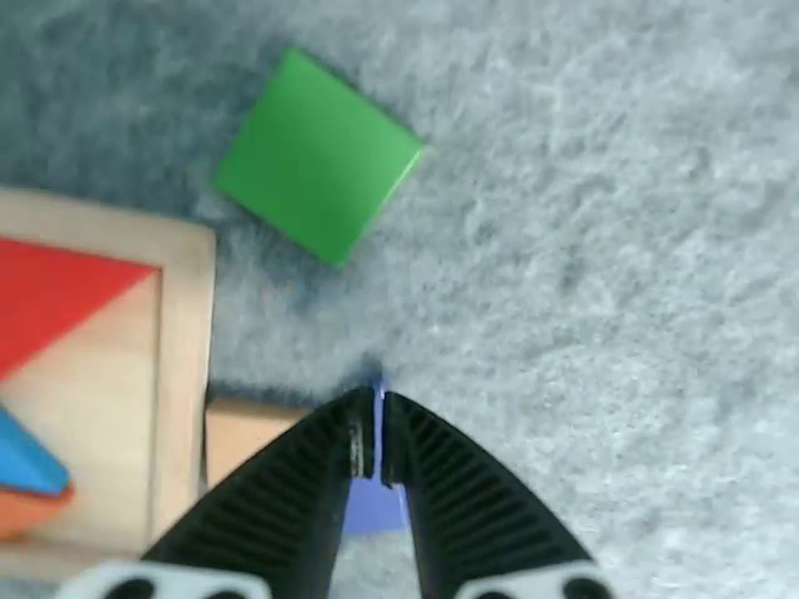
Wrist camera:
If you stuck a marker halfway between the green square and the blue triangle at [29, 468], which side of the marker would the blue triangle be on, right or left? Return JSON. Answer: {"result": "left"}
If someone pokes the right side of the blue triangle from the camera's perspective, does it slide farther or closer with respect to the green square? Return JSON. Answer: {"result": "farther"}
